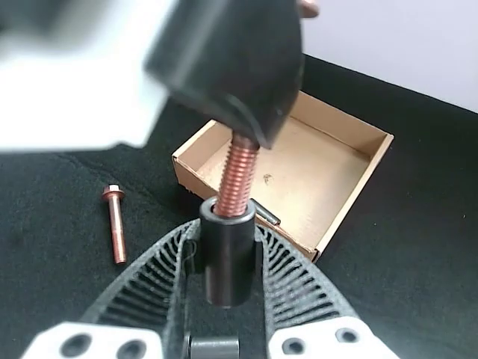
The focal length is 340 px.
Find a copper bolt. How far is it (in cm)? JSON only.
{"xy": [113, 194], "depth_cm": 31.8}
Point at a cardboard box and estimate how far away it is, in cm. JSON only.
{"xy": [326, 153], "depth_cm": 36.6}
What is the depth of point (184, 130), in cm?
38.7
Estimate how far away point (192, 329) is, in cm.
26.9
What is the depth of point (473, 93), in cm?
40.0
